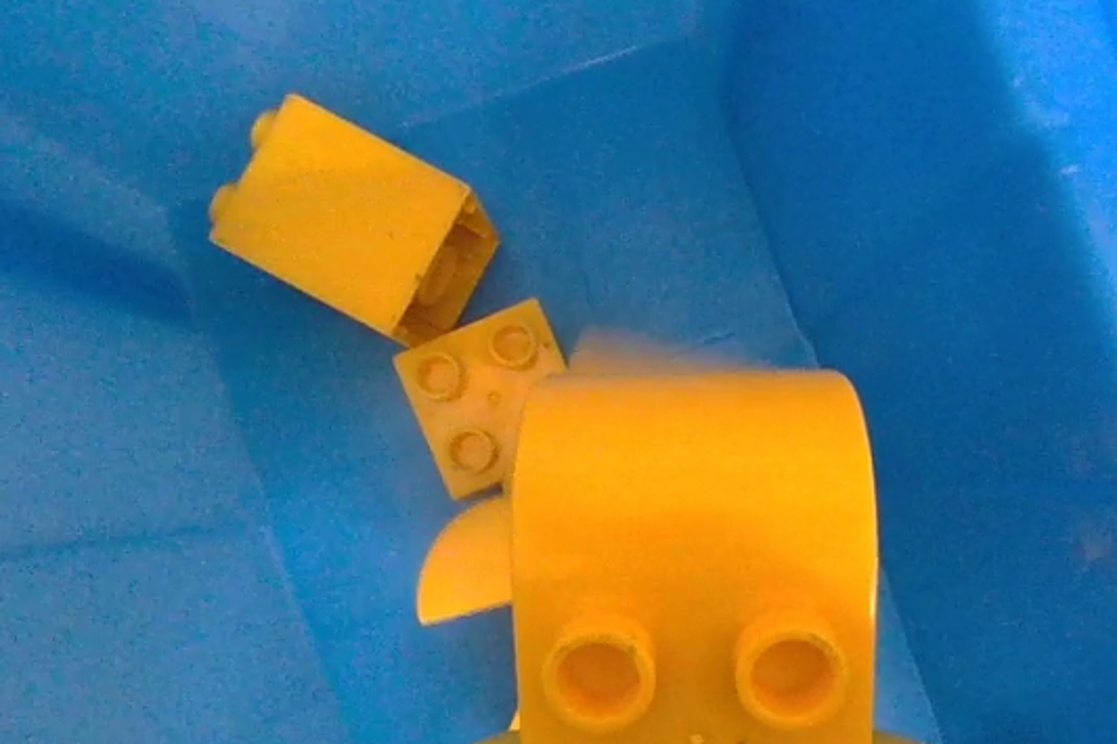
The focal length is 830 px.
(1) In the real world, how wide is the yellow brick near (351, 221)? Reply in plain English.
Solution: Around 1.2 inches across.
(2) What depth would a depth sensor at the camera report for the yellow brick near (351, 221)? Reply in plain English.
Solution: About 5.9 inches.
